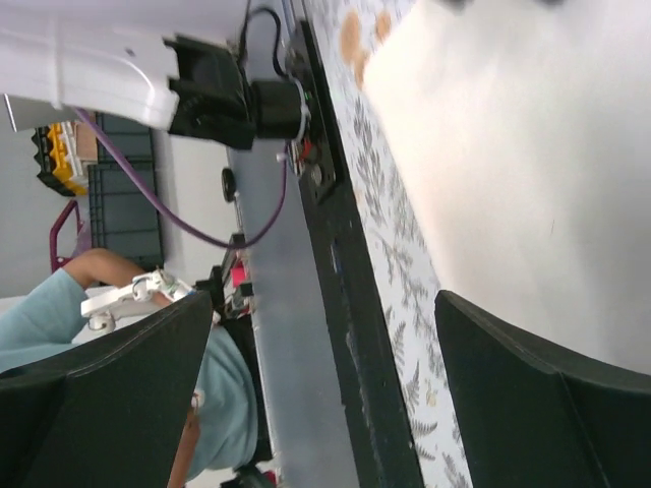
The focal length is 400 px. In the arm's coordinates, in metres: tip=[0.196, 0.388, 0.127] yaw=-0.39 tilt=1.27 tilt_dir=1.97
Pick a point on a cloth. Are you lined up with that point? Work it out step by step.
Cloth: pixel (512, 106)
Spot straight below the gripper: (531, 276)
Error right in the image ≈ -0.014 m
Error up in the image ≈ 0.082 m
Image right, in the arm's axes = (cos(yaw), sin(yaw)) = (cos(-0.39), sin(-0.39)) = (0.925, -0.380)
Image up, in the arm's axes = (-sin(yaw), cos(yaw)) = (0.380, 0.925)
Move = error right × image right + error up × image up = -0.014 × (0.925, -0.380) + 0.082 × (0.380, 0.925) = (0.018, 0.081) m
New position = tip + move = (0.196, 0.388) + (0.018, 0.081) = (0.214, 0.469) m
Distance to move = √(0.018² + 0.081²) = 0.083 m
Lined up (within 0.02 m)? 0.083 ≥ 0.02, so no
